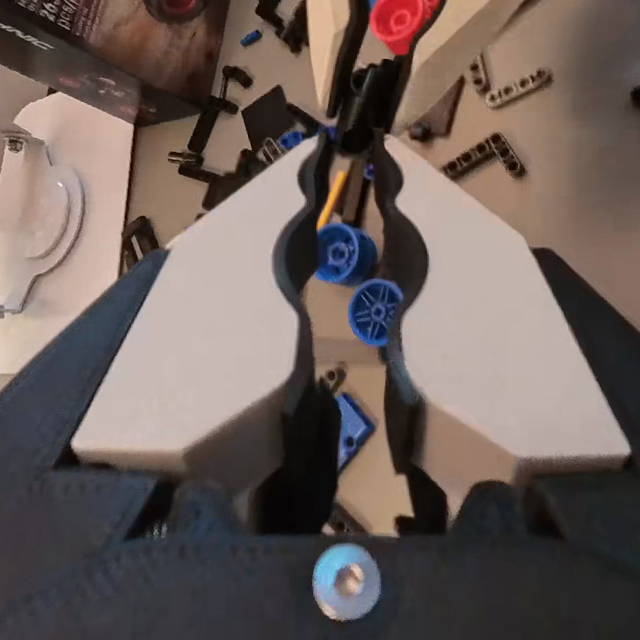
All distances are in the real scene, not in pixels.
Between point (283, 14) and point (229, 80), the distance is 6 cm.
The camera is separated from point (51, 192) by 42 cm.
Relative to the camera, point (244, 214) sits at a depth of 10 cm.
Taking point (497, 16) as the reference, point (229, 80) is farther away by 23 cm.
The distance between the lens and point (33, 414) is 7 cm.
Comparing how far point (283, 14) and point (398, 118) are from the camera, the farther is point (283, 14).
The real-world distance between point (497, 16) and point (51, 192) is approximately 40 cm.
